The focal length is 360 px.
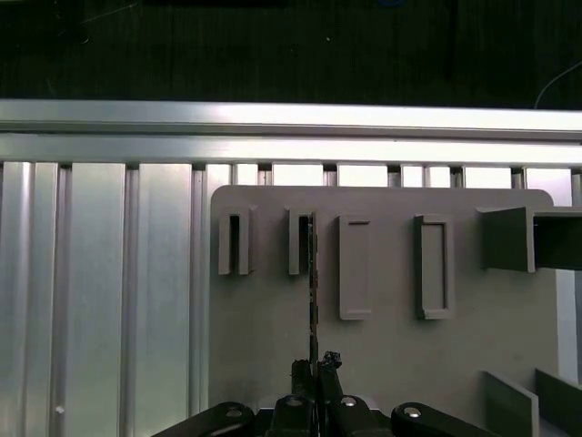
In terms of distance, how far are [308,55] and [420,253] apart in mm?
989

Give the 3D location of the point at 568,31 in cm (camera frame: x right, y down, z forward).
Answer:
(86.6, -59.5, 110.8)

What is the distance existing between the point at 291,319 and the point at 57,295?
13.8cm

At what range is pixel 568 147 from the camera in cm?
22.7

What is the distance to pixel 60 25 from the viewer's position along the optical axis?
101.4cm

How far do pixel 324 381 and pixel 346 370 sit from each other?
73 millimetres

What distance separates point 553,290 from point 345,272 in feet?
0.430

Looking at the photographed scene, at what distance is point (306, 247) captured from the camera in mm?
203

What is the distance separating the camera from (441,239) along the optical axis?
0.670 ft

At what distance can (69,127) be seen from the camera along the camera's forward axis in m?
0.213

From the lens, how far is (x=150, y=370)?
0.208 metres

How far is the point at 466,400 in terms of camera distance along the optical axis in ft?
0.688

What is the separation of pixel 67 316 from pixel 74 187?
2.98 inches

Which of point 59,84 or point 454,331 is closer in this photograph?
point 454,331

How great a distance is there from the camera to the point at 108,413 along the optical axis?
0.677 feet

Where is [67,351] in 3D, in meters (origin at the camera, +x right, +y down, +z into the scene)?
(-0.129, 0.074, 0.207)

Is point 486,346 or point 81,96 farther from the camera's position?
point 81,96

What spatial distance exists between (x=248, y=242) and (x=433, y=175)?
12.1 cm

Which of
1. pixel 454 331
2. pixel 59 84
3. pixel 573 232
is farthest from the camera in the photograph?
pixel 59 84

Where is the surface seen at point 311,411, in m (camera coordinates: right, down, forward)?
(0.007, 0.058, 0.110)

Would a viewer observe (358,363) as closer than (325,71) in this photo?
Yes

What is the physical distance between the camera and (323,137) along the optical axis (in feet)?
0.721

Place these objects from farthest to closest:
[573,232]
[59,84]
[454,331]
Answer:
[59,84] > [454,331] > [573,232]
